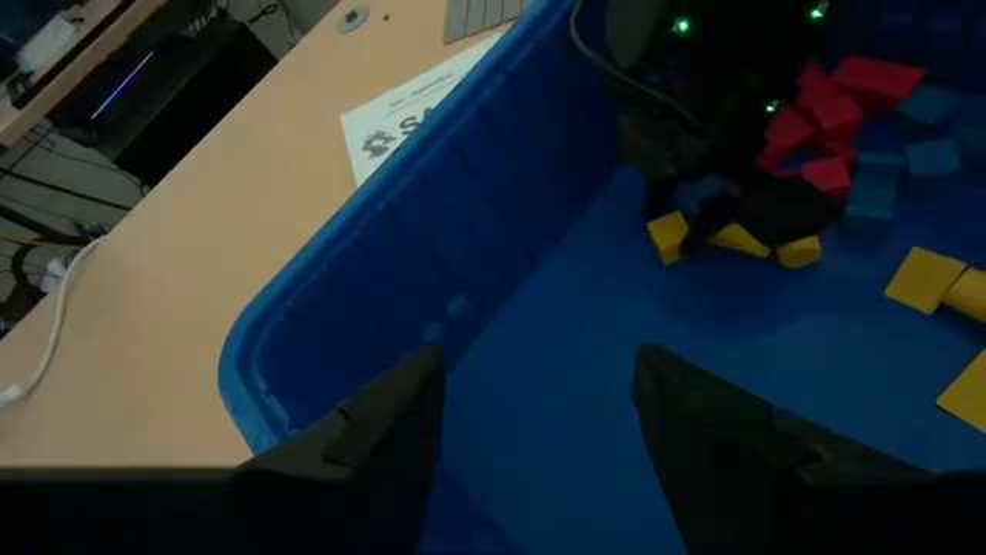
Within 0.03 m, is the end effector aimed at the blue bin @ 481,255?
no
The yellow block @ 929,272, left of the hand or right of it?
right
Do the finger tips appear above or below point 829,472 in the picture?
above
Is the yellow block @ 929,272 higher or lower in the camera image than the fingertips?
higher
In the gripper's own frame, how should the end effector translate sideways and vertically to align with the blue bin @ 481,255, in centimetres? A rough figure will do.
2 cm left, 7 cm down
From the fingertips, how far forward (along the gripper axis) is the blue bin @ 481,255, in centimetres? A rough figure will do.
31 cm
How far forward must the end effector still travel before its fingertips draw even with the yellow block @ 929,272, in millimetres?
228 mm
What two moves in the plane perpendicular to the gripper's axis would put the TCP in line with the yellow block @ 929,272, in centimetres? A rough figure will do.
29 cm right, 6 cm down
